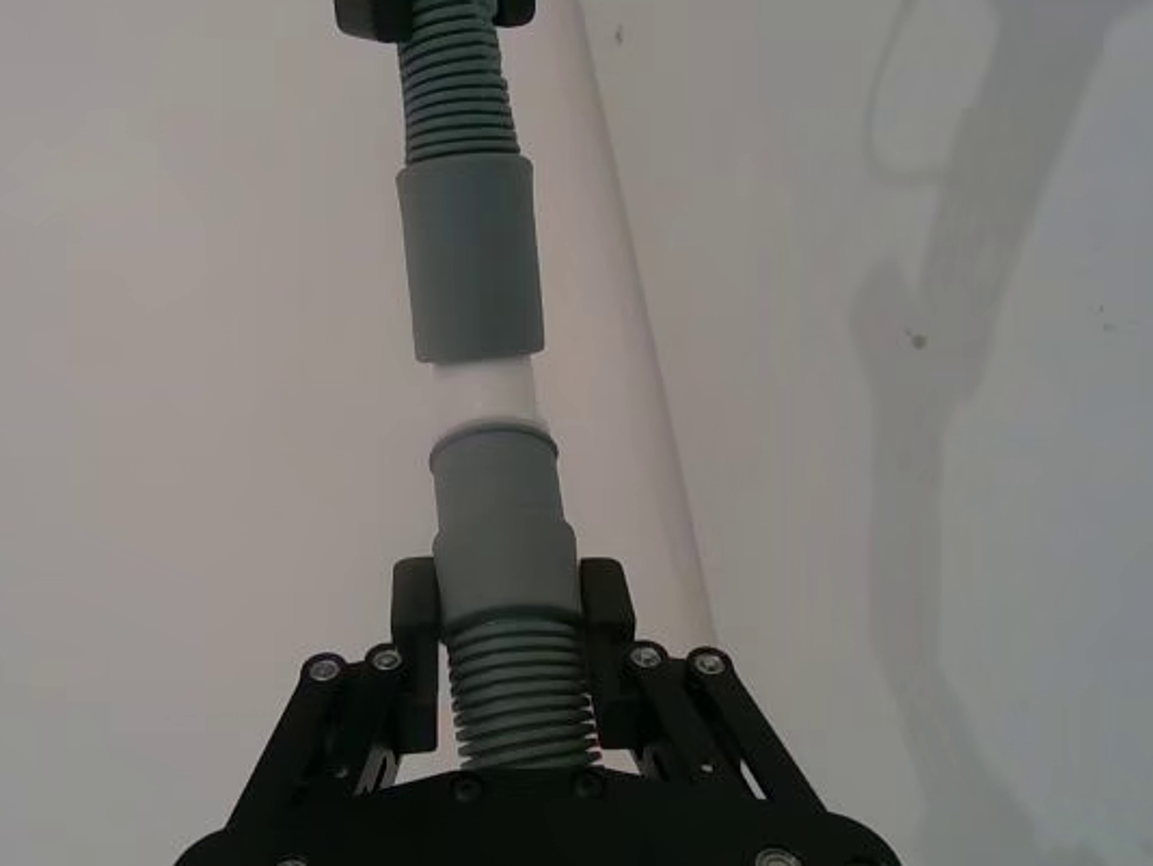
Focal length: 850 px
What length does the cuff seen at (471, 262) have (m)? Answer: Approx. 0.040 m
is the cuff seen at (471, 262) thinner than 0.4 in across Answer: No
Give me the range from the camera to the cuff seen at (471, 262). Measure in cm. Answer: Approx. 16.6 cm
